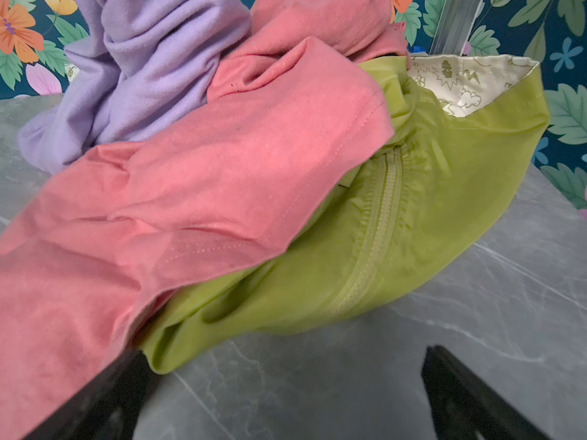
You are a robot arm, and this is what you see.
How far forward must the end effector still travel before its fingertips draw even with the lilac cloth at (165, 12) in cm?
The lilac cloth: 11.3 cm.
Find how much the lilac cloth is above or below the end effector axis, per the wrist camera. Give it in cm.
The lilac cloth is 10.3 cm up.
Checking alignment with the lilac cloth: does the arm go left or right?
It's left for the lilac cloth.
